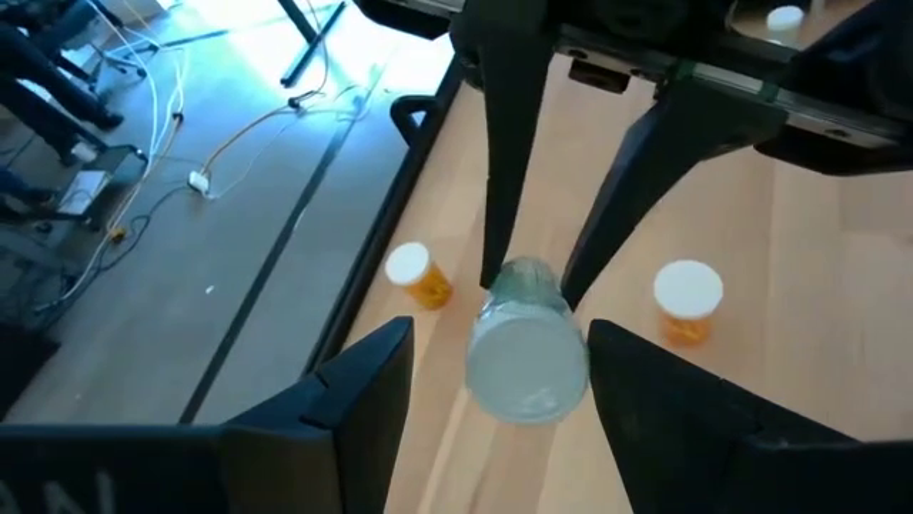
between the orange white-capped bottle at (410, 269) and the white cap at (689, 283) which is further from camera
orange white-capped bottle
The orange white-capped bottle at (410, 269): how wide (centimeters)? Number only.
3.8
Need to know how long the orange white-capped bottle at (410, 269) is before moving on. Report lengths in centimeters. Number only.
7.4
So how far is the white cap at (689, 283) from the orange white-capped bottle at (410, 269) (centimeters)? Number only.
23.7
